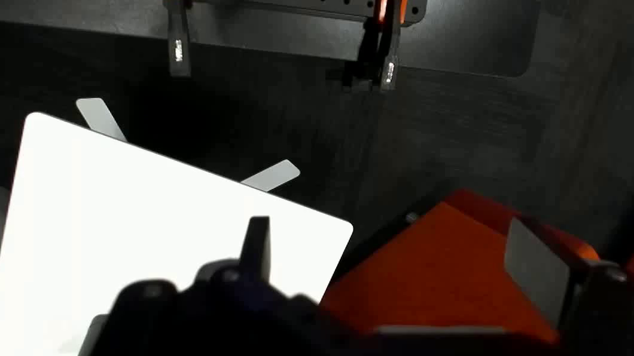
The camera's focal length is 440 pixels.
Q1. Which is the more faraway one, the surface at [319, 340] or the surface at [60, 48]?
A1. the surface at [60, 48]

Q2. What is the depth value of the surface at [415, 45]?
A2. about 625 mm

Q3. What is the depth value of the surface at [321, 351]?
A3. about 82 mm

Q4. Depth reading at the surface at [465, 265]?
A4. about 1052 mm

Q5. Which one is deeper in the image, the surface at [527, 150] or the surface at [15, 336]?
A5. the surface at [527, 150]

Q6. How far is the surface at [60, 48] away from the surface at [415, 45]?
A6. about 911 mm

